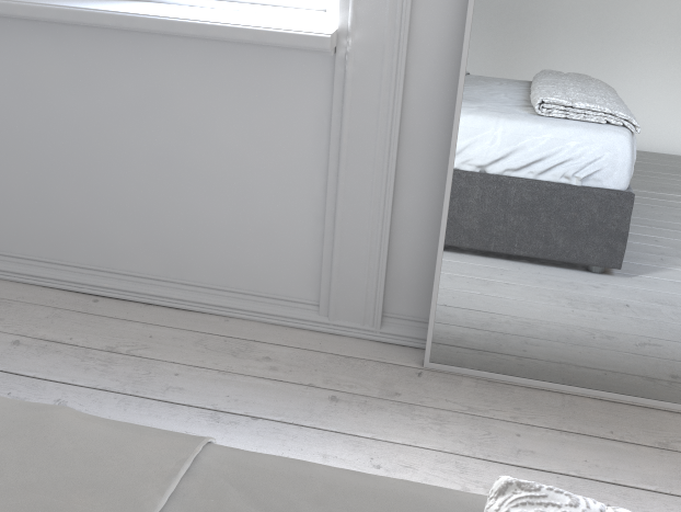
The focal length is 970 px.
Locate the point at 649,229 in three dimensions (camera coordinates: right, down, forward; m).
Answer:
(0.72, -0.06, 2.29)

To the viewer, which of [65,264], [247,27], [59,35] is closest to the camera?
[247,27]

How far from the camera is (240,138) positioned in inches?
99.6

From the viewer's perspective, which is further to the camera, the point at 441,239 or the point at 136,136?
the point at 136,136

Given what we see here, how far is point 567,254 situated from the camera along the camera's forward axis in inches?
92.6

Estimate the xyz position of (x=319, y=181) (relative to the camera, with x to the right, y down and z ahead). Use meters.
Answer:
(-0.06, -0.19, 2.53)

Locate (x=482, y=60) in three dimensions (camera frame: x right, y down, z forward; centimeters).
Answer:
(33, -45, 225)

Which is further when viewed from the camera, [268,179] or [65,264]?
[65,264]

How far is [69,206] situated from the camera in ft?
8.93

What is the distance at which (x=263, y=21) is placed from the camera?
7.77 feet

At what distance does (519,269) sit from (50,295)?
4.33 feet

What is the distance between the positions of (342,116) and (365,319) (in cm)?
56

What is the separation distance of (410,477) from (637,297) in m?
0.73

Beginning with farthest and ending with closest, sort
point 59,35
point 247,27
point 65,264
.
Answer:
1. point 65,264
2. point 59,35
3. point 247,27

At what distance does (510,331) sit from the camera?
2.45 metres

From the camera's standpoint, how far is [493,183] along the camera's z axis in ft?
7.66

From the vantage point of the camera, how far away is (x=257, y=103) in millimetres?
2482

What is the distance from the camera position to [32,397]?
2.28m

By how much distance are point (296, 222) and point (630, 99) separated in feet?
2.96

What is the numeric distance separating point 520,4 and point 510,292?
689 millimetres

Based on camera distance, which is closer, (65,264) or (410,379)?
(410,379)

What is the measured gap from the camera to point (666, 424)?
2.36 meters

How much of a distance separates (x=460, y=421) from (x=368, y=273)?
19.2 inches
